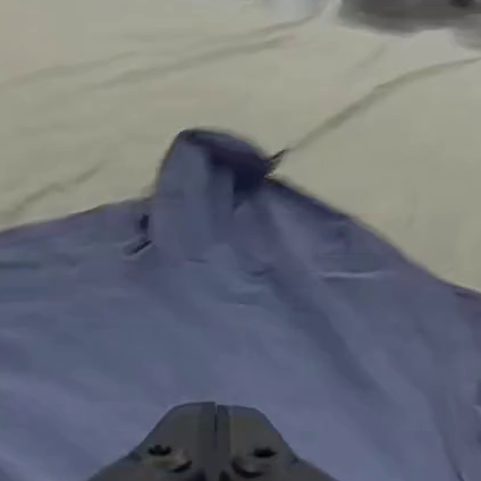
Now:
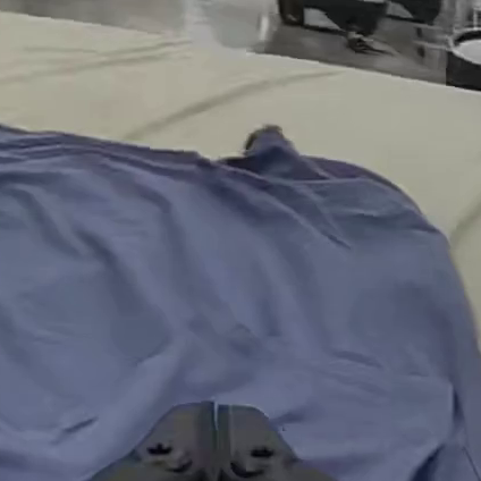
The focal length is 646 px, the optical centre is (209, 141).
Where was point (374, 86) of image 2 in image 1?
out of view
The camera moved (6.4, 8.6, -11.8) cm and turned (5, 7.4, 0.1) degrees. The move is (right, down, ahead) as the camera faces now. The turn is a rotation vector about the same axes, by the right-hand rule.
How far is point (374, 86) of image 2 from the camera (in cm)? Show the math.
Match in image 1: out of view, so can't triangulate
Depth by eye ≈ 113.2 cm
